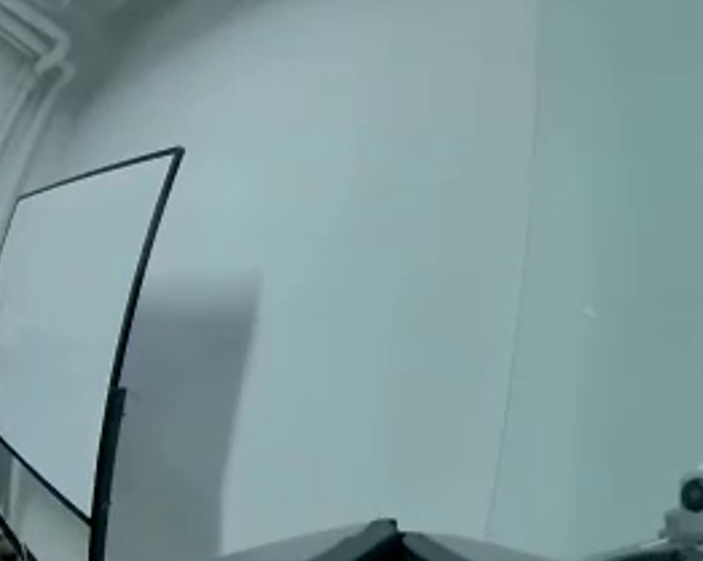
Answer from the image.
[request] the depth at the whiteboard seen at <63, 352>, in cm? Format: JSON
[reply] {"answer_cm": 99.6}
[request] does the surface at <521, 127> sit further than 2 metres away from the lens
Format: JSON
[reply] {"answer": false}
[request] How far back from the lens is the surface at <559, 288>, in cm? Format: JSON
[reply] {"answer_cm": 77.2}
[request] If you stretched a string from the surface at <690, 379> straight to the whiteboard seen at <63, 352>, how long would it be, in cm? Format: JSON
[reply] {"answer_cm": 148.3}
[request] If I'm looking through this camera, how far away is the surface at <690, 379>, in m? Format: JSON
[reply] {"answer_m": 0.585}
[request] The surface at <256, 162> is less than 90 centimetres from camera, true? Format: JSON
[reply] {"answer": false}
